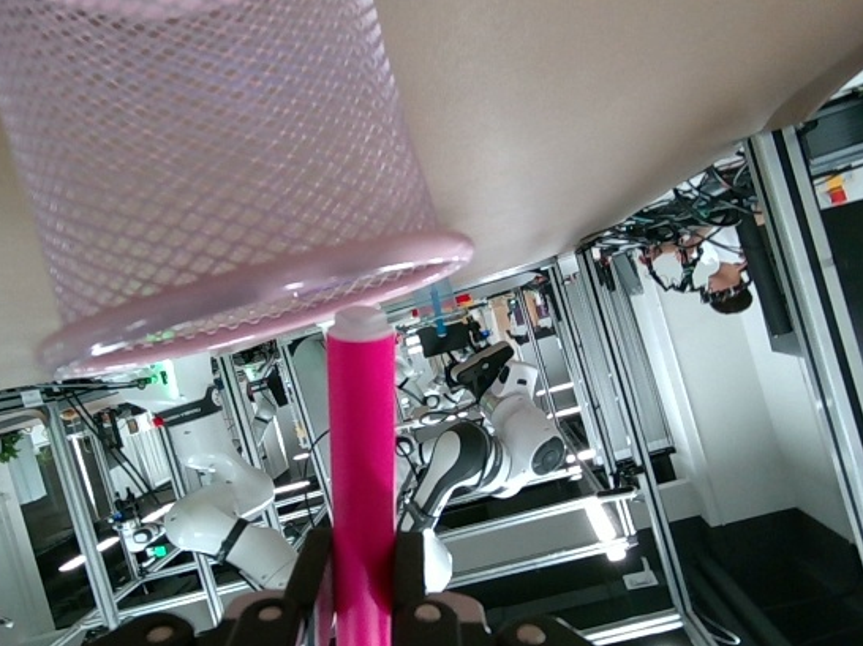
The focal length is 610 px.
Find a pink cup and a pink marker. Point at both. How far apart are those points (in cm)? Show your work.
Pink cup: pixel (192, 153), depth ≈ 11.9 cm
Pink marker: pixel (361, 484), depth ≈ 13.3 cm
Difference across the image ≈ 7.5 cm
Depth difference = 13.3 - 11.9 = 1.4 cm
Straight-line distance = √(difference across the image² + depth difference²) = √(7.5² + 1.4²) = 7.6 cm
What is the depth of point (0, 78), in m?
0.123
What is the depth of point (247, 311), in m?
0.153
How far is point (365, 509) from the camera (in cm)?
13.5
